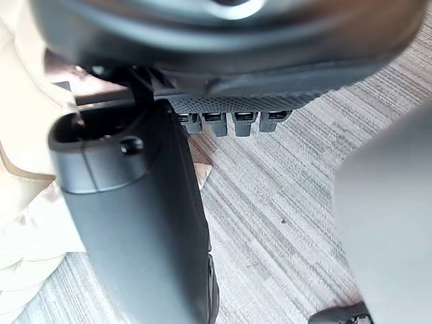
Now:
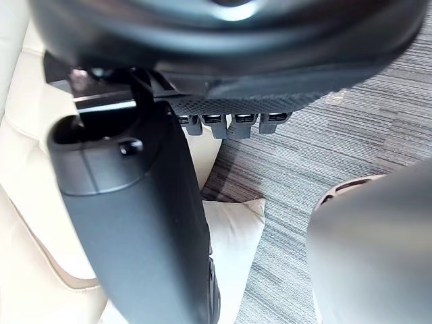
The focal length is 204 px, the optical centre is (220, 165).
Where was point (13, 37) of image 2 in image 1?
out of view
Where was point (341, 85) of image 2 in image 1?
on the gripper
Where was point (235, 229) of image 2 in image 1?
hidden
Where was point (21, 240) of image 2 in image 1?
out of view
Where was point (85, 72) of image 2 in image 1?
moved
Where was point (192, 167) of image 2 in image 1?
on the gripper
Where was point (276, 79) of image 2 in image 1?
on the gripper
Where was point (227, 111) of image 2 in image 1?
on the gripper
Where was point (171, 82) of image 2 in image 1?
on the gripper
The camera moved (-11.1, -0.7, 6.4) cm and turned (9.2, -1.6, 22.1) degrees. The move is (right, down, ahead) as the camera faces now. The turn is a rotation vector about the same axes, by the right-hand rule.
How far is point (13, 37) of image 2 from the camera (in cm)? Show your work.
Same point in image 1: out of view, so can't triangulate
Estimated depth ≈ 58.9 cm
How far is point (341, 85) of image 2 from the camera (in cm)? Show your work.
Same point in image 1: it moves with the camera, so can't triangulate
Estimated depth ≈ 6.0 cm
